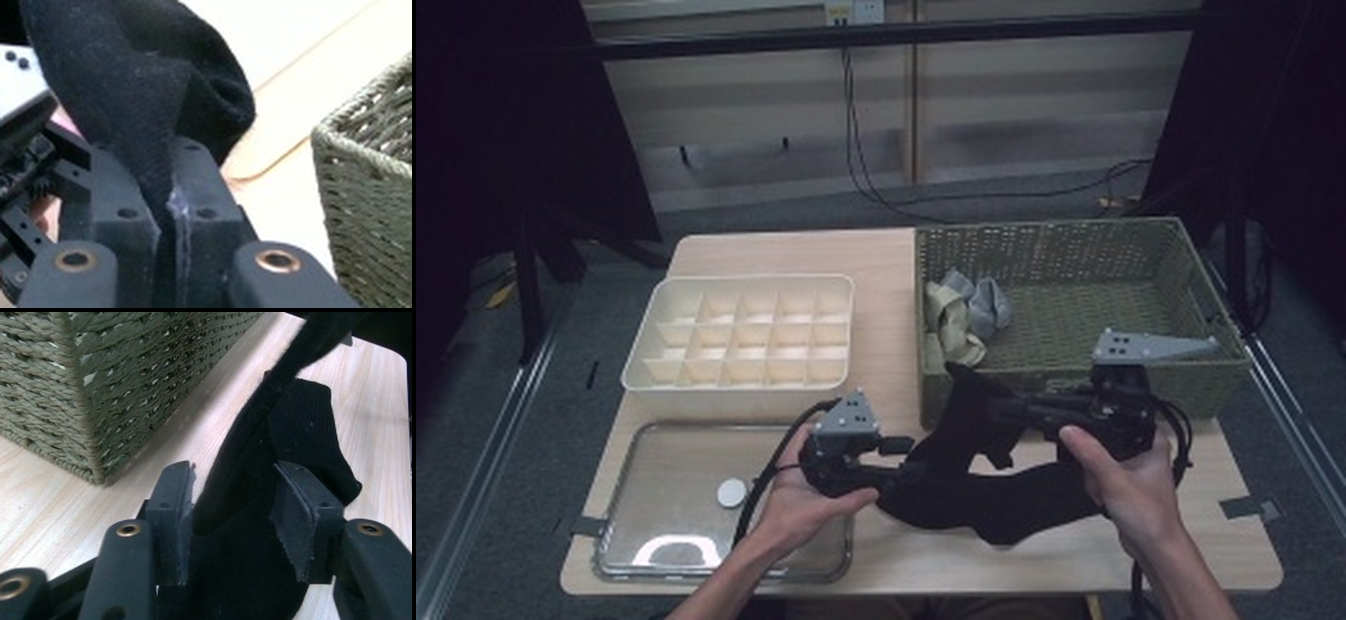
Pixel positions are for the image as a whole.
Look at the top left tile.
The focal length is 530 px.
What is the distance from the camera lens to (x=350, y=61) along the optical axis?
0.39 meters

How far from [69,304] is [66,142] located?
0.21m

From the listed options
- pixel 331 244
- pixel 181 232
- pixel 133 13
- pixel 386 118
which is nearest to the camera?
pixel 181 232

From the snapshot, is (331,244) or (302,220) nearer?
(331,244)

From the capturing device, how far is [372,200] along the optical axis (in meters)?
0.23

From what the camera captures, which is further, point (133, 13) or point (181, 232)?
point (133, 13)

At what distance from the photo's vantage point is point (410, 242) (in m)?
0.22

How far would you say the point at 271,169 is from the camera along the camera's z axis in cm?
38.8

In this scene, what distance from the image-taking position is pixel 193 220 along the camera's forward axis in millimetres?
79

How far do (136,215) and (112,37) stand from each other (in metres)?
0.04

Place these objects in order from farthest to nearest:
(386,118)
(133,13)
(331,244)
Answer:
(331,244), (386,118), (133,13)

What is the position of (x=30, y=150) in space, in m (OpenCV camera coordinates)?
(-0.085, -0.002, 0.244)

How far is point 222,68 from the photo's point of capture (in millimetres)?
137

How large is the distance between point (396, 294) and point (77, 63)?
20.3 centimetres

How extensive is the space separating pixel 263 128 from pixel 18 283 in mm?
201

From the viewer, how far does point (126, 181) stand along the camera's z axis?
9.0 cm

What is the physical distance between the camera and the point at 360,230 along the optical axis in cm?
24.8

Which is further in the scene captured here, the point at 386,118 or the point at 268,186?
the point at 268,186

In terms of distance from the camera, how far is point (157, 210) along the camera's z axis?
0.289 ft

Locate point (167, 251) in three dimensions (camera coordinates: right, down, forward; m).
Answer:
(-0.007, 0.016, 0.088)

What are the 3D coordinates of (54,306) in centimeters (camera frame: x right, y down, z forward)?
(-1.8, 1.8, 6.0)

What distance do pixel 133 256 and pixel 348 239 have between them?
19.7 centimetres
